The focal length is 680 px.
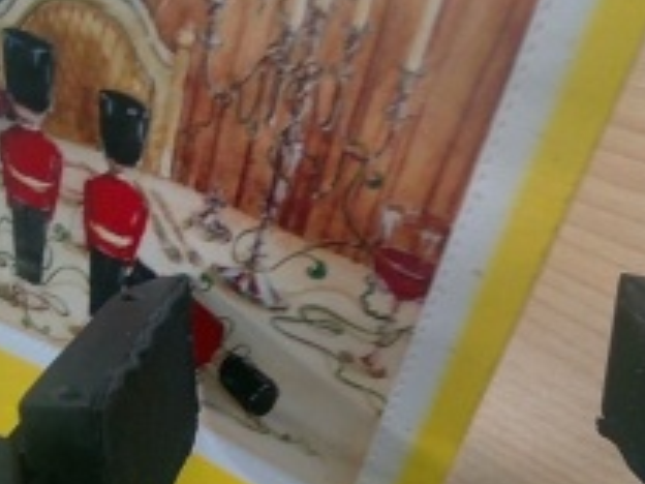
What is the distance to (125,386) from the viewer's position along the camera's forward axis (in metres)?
0.074

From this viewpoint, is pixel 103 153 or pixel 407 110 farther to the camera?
pixel 103 153

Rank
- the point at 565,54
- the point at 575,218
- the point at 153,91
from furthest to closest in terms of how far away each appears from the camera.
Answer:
the point at 575,218, the point at 153,91, the point at 565,54

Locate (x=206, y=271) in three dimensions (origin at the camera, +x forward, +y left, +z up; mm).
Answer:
(113, 19, -5)

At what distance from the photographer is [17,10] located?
114 millimetres

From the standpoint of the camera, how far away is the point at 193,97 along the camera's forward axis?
0.108 m

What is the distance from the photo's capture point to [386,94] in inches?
3.79

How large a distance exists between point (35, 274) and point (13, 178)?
1.9 centimetres

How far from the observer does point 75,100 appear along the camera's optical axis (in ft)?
0.381

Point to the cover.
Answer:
(200, 144)

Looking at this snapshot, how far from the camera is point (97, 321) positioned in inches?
3.37

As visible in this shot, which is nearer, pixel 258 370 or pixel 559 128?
pixel 559 128

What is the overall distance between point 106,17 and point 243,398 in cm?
6.6

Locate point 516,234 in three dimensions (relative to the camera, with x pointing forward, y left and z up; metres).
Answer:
(0.095, -0.027, 0.001)

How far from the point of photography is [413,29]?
0.302 feet

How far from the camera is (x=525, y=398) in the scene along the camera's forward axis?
0.148 m

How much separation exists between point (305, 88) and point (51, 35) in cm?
4.5

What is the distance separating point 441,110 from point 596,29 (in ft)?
0.072
